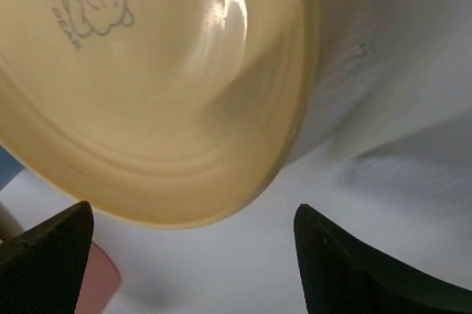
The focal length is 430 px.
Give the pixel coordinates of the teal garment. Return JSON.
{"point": null}
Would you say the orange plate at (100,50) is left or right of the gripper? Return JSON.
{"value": "left"}
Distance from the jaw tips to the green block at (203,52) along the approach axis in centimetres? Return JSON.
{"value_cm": null}
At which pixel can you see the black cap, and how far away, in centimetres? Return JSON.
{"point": null, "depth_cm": null}
